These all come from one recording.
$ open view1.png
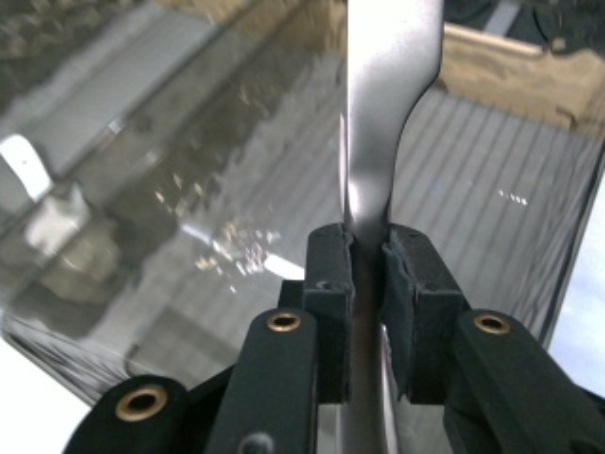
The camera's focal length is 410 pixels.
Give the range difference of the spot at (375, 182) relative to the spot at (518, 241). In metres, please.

-0.119 metres

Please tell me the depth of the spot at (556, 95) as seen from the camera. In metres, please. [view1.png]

0.233 metres

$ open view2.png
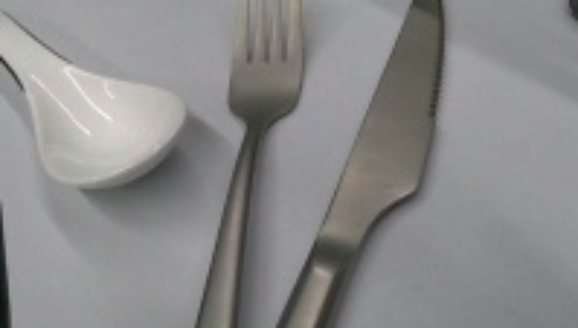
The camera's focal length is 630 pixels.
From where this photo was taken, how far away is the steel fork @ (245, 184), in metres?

0.177 metres

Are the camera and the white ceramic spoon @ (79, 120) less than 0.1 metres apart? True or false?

False

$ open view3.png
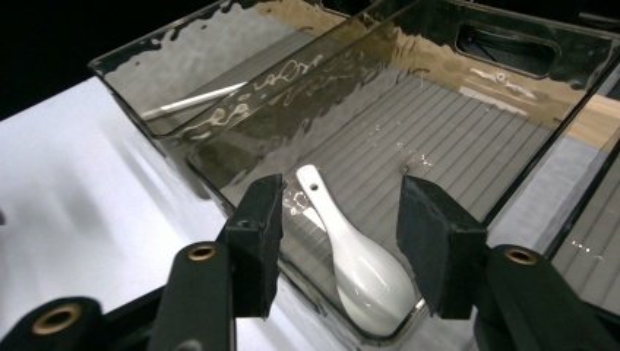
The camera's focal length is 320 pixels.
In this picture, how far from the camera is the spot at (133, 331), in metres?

0.062 metres

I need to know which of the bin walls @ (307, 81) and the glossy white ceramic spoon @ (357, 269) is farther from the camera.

The bin walls

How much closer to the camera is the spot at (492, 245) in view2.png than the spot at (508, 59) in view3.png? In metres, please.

0.104 metres

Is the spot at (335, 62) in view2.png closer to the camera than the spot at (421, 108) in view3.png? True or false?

True

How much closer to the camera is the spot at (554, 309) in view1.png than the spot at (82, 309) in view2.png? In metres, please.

0.044 metres

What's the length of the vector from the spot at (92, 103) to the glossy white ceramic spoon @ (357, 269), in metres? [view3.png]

0.381 metres

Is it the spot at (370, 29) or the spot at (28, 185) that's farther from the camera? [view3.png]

The spot at (28, 185)

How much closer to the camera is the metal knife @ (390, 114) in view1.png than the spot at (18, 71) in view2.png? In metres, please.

0.120 metres

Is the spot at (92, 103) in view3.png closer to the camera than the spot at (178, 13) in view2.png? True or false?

False

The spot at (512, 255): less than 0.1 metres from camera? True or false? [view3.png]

True

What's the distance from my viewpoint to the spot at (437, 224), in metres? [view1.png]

0.217 metres

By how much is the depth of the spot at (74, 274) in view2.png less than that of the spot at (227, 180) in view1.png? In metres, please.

0.047 metres

